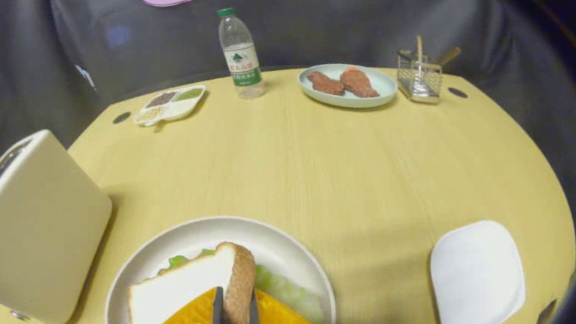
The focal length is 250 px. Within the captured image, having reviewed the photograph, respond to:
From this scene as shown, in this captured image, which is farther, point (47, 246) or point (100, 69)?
point (100, 69)

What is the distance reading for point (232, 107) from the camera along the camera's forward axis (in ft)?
1.660

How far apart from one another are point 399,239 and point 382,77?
44.5 centimetres

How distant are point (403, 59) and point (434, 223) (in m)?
0.415

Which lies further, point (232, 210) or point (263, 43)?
point (263, 43)

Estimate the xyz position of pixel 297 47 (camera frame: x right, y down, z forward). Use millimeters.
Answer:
(47, -423, 714)

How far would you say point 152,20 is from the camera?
60.2cm

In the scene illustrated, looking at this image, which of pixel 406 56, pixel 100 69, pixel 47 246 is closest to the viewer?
pixel 47 246

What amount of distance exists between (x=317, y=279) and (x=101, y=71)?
0.967 m

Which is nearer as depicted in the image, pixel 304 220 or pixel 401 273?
pixel 401 273

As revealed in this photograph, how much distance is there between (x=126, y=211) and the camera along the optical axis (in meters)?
0.283

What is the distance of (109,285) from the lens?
190mm

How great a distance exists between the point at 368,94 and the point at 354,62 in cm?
36.0

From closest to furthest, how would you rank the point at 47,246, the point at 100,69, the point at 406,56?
the point at 47,246 < the point at 406,56 < the point at 100,69

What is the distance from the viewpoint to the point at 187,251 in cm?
21.5

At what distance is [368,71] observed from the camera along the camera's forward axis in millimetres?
556

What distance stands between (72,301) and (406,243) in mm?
380

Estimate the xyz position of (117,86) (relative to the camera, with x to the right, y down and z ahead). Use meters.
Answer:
(-0.597, -0.353, 0.713)

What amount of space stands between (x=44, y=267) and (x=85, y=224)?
9.0cm

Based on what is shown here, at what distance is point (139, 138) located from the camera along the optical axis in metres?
0.451

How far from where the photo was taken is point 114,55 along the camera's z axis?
25.16 inches

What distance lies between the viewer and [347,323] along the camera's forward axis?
0.536ft

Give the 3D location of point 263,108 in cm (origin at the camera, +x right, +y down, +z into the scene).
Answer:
(-4.5, -12.6, 48.8)
